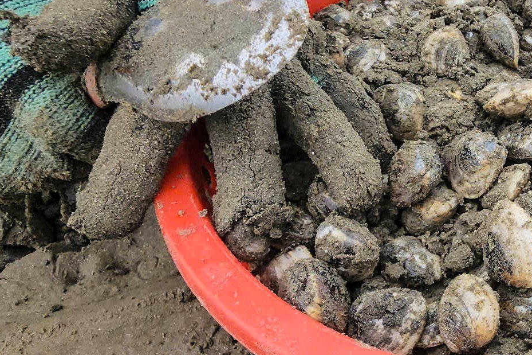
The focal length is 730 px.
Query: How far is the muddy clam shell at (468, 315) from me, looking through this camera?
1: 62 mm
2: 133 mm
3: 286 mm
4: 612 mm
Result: 3
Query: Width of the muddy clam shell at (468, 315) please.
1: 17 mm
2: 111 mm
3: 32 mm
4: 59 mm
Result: 3
